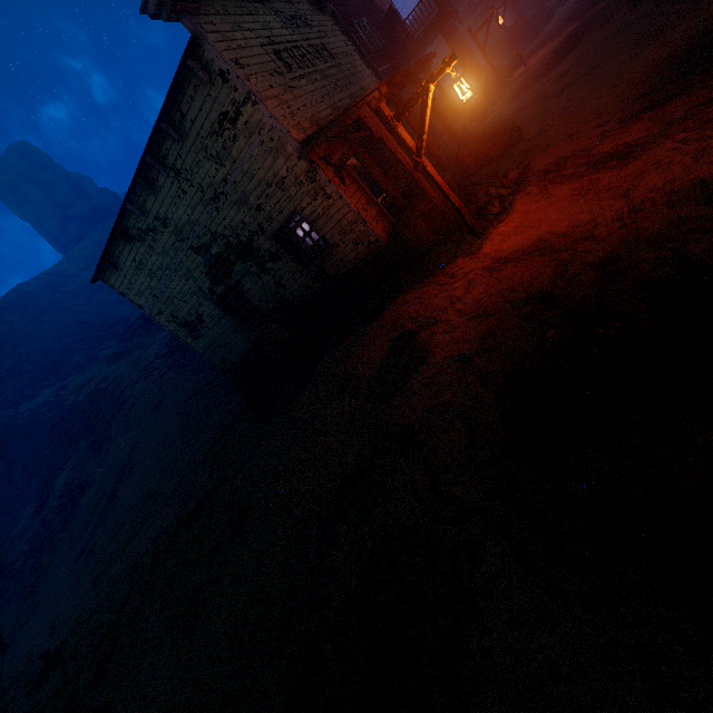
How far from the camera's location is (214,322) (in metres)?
14.0

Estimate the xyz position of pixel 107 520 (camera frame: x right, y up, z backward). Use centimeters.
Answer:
(-1156, -763, -1655)

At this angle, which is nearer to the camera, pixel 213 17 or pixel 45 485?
pixel 213 17

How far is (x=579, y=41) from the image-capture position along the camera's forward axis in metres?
13.9

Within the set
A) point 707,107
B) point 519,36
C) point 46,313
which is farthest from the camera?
point 46,313

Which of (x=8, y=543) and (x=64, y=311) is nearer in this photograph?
(x=8, y=543)

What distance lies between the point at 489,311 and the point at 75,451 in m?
32.5

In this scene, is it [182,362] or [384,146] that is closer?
[384,146]

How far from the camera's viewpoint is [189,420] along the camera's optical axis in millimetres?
18719

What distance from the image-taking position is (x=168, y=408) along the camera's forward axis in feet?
69.0

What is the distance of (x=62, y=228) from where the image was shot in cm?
7794

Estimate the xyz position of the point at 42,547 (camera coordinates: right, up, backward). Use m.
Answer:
(-19.70, -12.00, -22.39)

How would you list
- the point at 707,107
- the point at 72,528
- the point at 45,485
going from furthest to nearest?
the point at 45,485 → the point at 72,528 → the point at 707,107

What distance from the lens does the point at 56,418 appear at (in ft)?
96.4

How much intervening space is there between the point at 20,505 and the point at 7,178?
269 ft

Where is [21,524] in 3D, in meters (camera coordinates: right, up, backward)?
(-24.00, -12.02, -25.56)

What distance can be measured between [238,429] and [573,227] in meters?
10.7

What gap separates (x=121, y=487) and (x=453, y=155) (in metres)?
21.1

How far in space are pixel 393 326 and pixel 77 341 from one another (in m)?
47.0

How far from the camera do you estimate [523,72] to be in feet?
58.2

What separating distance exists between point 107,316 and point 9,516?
26.5 m

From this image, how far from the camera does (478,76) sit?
21.0m

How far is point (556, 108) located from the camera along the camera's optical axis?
10.3 metres
